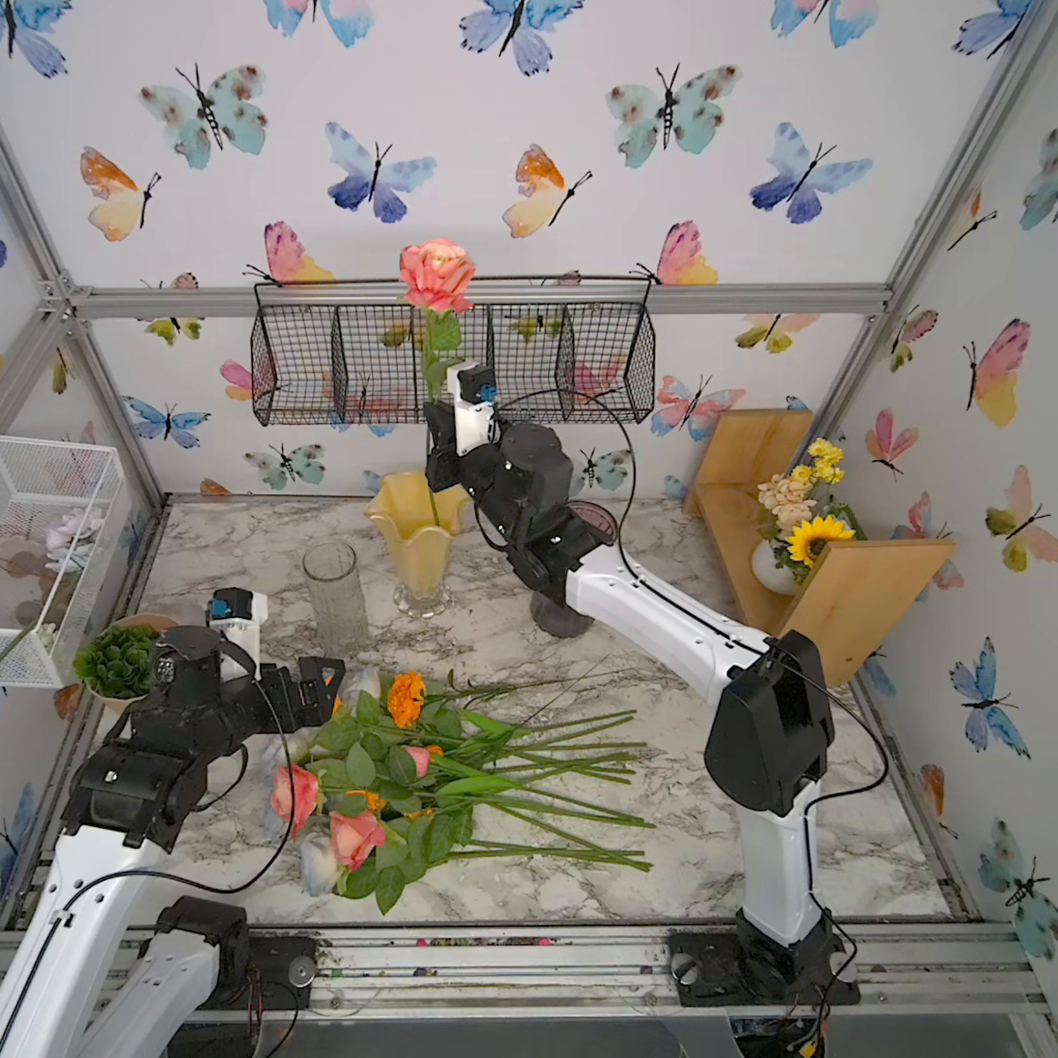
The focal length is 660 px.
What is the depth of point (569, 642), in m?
1.04
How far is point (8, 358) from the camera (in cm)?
86.0
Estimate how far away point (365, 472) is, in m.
1.22
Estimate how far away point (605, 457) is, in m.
1.18
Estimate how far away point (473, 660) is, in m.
1.02
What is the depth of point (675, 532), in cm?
119.0
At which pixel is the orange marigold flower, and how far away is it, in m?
(406, 693), 0.880 m
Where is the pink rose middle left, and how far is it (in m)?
(298, 788), 0.766 m
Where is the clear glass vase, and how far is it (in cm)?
(331, 566), 95.5 cm
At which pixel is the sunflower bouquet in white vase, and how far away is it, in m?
(797, 530), 0.838 m
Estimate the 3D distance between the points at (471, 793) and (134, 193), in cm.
88.8
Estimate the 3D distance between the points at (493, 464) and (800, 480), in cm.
45.4
